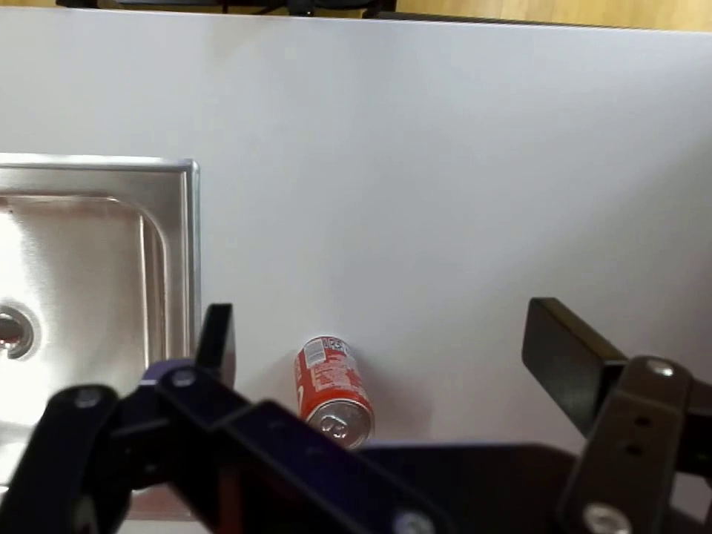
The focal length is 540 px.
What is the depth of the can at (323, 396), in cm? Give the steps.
True span ≈ 5.5 cm
Edge pixels: (297, 406), (362, 382)
Span in the image = √((362 - 297)² + (406 - 382)²) = 69 px
Distance = focal length × true span / span in the image = 540 × 5.5 / 69 = 43.0 cm
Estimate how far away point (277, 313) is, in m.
0.494
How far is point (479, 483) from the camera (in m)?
0.084
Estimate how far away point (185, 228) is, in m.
0.466
